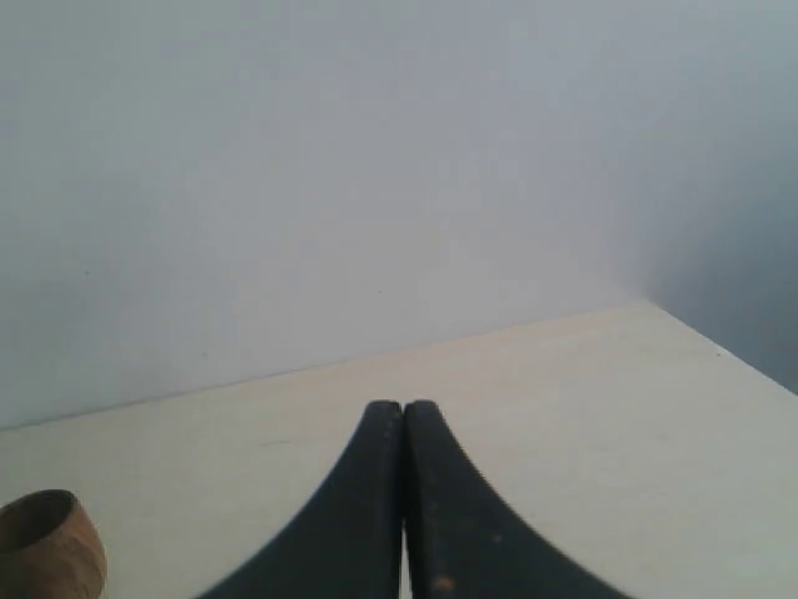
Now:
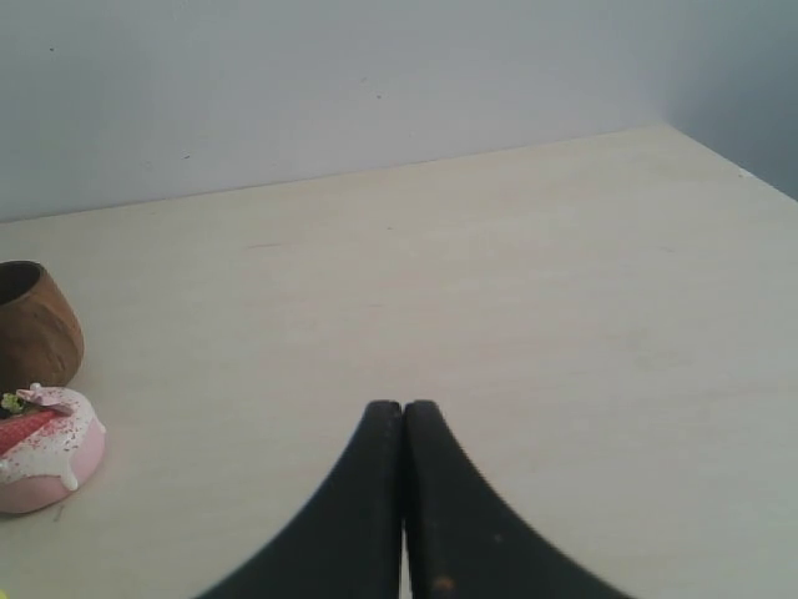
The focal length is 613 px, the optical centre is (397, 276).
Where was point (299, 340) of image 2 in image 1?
hidden
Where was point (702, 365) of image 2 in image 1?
[701, 569]
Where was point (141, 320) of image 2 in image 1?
[160, 533]
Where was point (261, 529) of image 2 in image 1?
out of view
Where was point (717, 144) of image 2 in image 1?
[696, 313]
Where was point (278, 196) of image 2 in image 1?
[289, 386]
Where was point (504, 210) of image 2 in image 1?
[502, 396]
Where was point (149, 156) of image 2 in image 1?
[169, 355]
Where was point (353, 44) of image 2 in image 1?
[355, 249]
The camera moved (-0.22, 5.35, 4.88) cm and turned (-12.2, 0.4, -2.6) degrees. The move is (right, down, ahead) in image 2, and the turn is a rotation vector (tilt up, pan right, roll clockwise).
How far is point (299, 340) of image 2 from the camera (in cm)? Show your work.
In image 1: hidden, so can't triangulate
Estimated depth ≈ 43.4 cm
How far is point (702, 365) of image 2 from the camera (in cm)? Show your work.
In image 1: (701, 569)
Lens distortion: small
Corrected for the turn = (701, 569) rotated by (12.2, -0.4, 2.6) degrees = (664, 433)
Shift in y = 433 − 365 = 68 px
Pixels from centre = 433 − 276 = 157 px
Depth = (focal length × move down − pixels from centre × move ahead) / shift = (613 × 5.35 − 157 × 4.88) / 68 = (3279.55 − 766.16) / 68 = 2513.39 / 68 = 37.0 cm
